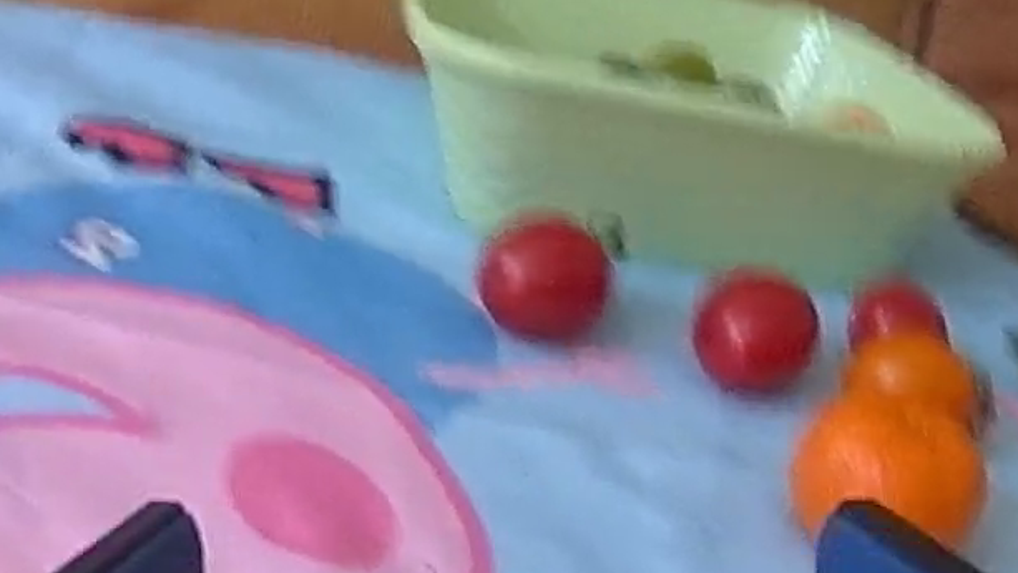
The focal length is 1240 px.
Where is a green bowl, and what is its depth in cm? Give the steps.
Location: (703, 176)
Edge pixels: (429, 75), (988, 167)
Apparent size = √((988 − 429)² + (167 − 75)²) = 567 px
Real size ≈ 15.5 cm
Distance = focal length × real size ÷ apparent size = 1240 × 15.5 ÷ 567 = 33.9 cm
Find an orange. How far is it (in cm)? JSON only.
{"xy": [887, 454], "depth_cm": 22.1}
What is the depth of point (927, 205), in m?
0.335
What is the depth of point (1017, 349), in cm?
33.5
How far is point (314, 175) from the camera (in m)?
0.345
